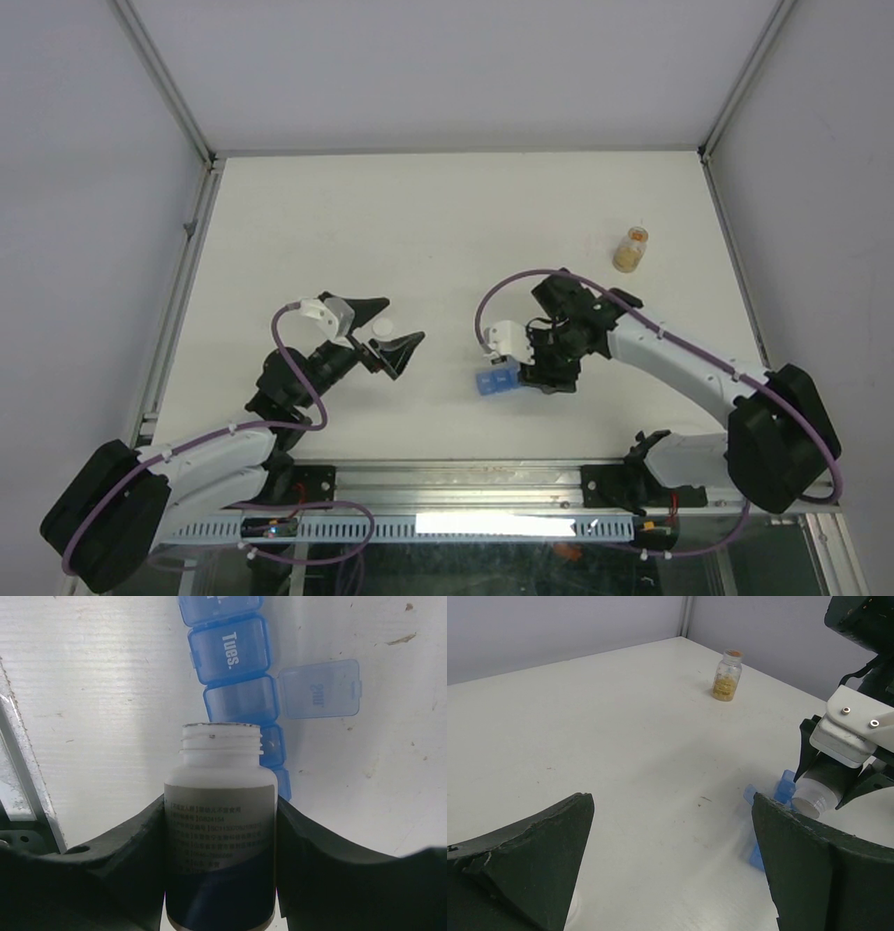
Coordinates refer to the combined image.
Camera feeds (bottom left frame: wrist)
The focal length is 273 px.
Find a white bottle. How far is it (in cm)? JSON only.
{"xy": [220, 826], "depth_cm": 10.0}
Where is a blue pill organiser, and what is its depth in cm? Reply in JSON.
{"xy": [227, 648], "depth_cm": 13.4}
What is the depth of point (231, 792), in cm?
10.0
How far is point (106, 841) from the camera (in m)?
0.081
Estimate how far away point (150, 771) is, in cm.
19.0
